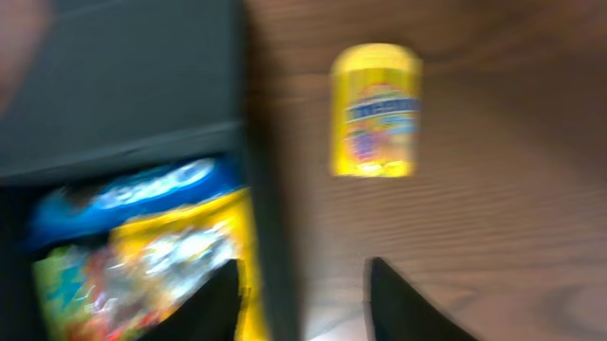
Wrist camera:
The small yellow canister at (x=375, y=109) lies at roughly 20.6 cm from the camera.
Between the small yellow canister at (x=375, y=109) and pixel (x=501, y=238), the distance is 15.2 cm.
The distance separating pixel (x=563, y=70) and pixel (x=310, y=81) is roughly 20.5 cm.
